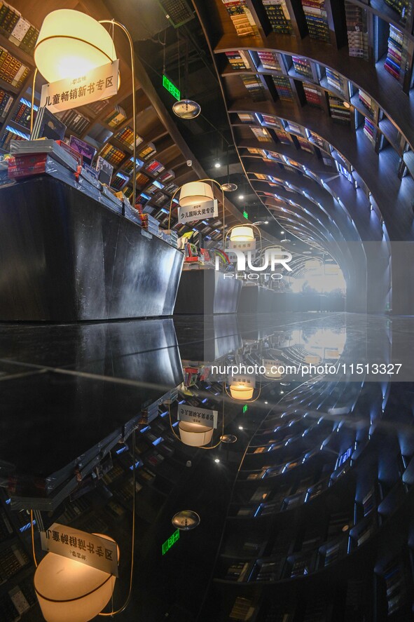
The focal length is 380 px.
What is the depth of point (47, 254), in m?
1.498
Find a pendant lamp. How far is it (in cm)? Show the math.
Location: (71, 45)
Endpoints: (33, 53), (111, 37)
Span in the image = sqrt((111 - 33)^2 + (53 - 37)^2) = 80 px
Real span ≈ 39.1 cm
Distance = focal length * real span / span in the image = 380 * 39.1 / 80 = 185.7 cm
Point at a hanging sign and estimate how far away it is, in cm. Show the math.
Location: (81, 88)
Endpoints: (40, 103), (117, 75)
Span in the image = sqrt((117 - 40)^2 + (103 - 75)^2) = 82 px
Real span ≈ 39.9 cm
Distance = focal length * real span / span in the image = 380 * 39.9 / 82 = 184.9 cm
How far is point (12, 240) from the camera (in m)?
1.515
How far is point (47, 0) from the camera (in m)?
2.560
